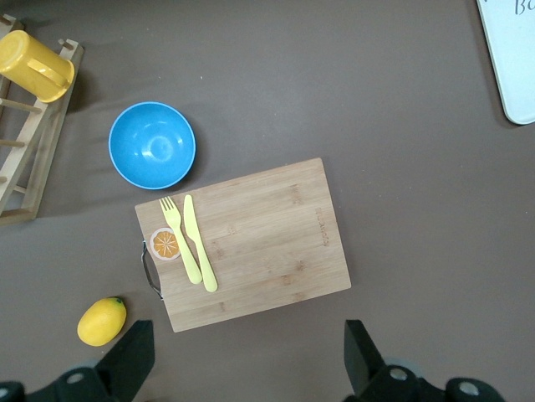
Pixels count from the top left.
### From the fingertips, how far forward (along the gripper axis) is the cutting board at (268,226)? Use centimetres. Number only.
39.7

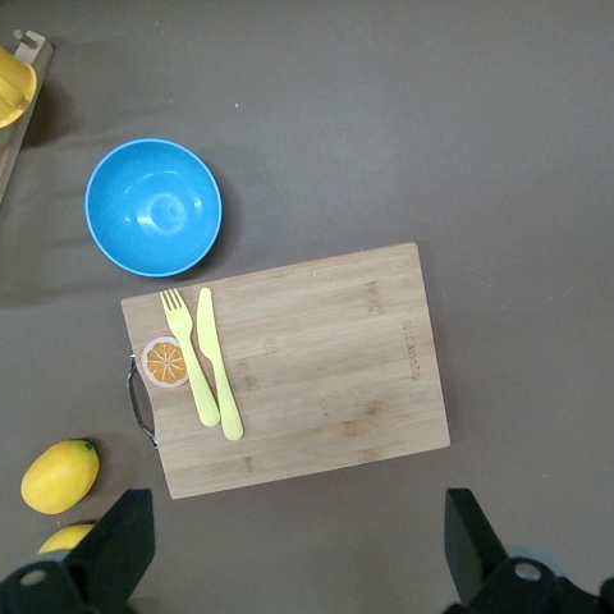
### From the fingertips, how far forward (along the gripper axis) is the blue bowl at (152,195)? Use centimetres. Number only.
37.6

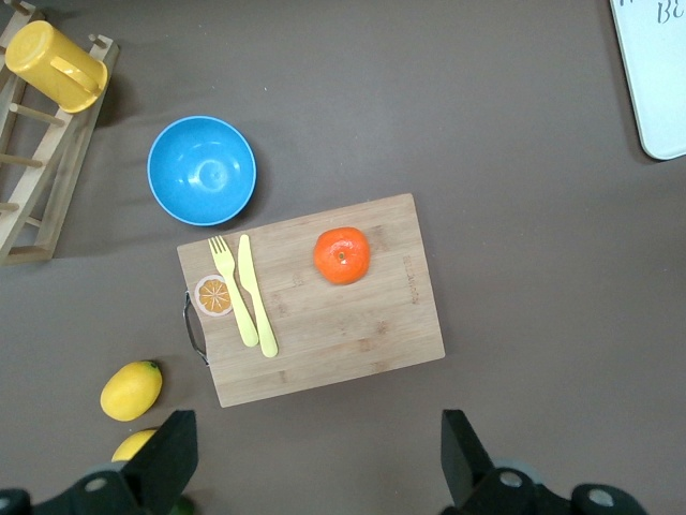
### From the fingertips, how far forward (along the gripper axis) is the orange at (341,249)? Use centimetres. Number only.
36.1

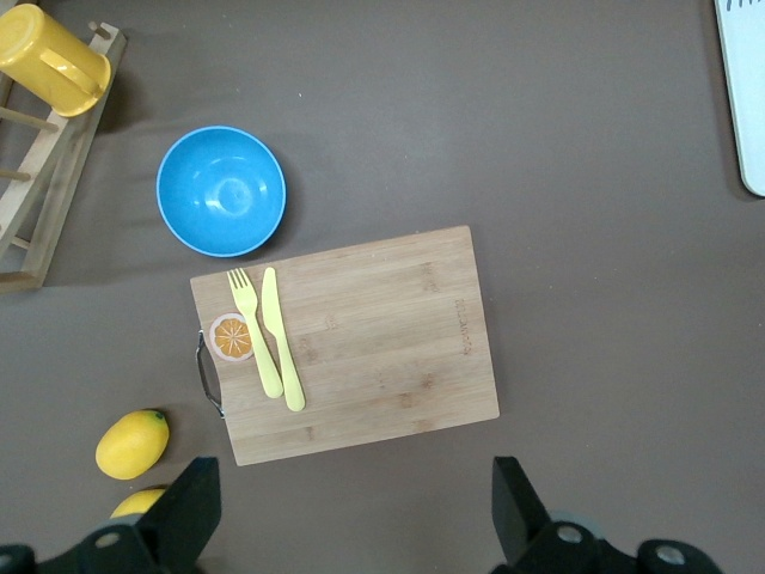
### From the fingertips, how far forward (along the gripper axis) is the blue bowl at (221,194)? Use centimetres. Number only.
37.2

